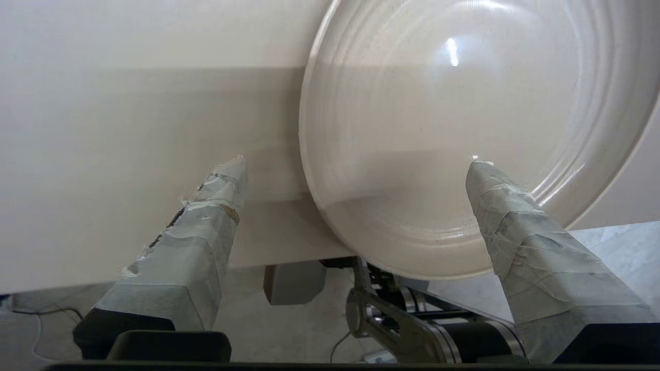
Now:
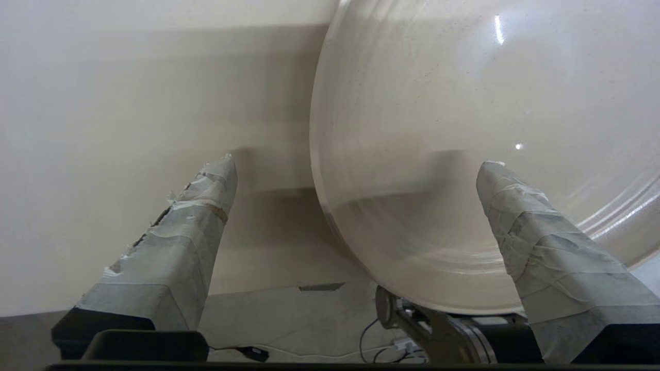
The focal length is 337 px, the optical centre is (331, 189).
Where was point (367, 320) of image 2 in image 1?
[338, 335]
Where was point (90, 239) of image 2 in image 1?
[92, 217]
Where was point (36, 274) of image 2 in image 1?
[36, 252]
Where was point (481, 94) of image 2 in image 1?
[432, 94]
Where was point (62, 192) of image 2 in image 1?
[71, 172]
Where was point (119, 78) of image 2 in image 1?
[133, 71]
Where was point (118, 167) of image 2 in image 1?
[124, 150]
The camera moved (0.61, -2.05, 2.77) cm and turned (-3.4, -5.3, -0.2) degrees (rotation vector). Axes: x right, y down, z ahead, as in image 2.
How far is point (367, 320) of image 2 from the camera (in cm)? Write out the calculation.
In image 1: (338, 335)
Lens distortion: small
Without the rotation = (338, 335) rotated by (3.4, 5.3, 0.2) degrees = (368, 313)
Parallax in y = 313 - 320 = -7 px, too small to triangulate
Depth by eye ≈ 159.0 cm
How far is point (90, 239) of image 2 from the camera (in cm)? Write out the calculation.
In image 1: (92, 217)
Lens distortion: small
Without the rotation = (92, 217) rotated by (3.4, 5.3, 0.2) degrees = (137, 195)
Parallax in x = 137 - 90 = 47 px
Pixels from centre = 137 - 331 = -194 px
Depth = (focal length × move right - pixels from centre × move ahead) / parallax = (337 × 0.61 - (-194) × 2.77) / 47 = (205.57 - (-537.38)) / 47 = 742.95 / 47 = 15.8 cm
